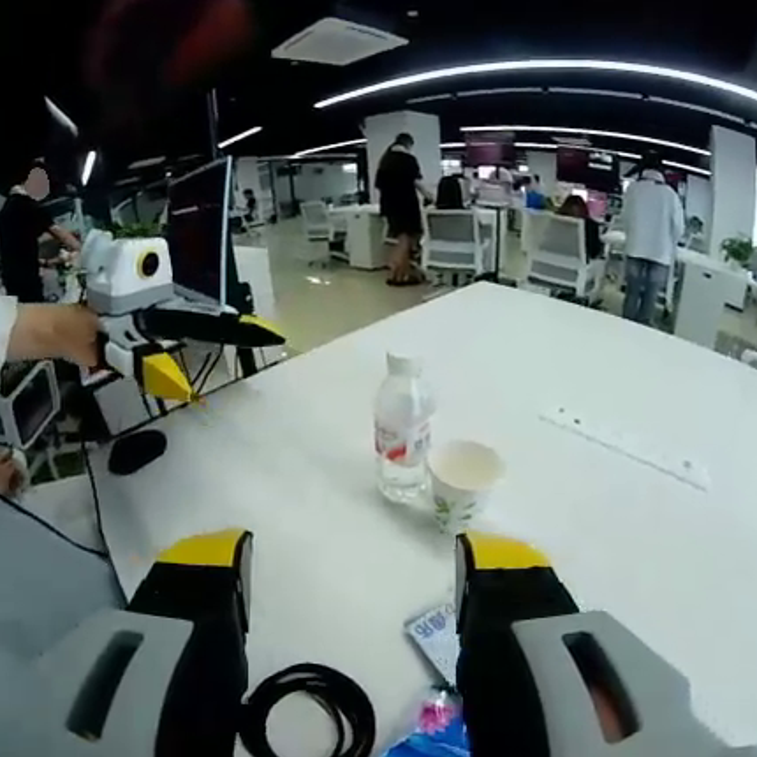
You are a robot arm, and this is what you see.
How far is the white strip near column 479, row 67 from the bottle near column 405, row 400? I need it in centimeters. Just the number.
467.9
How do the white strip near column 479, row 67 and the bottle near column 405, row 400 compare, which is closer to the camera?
bottle
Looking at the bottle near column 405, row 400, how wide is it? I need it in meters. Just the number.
0.053
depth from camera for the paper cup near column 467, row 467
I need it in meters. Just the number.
0.332
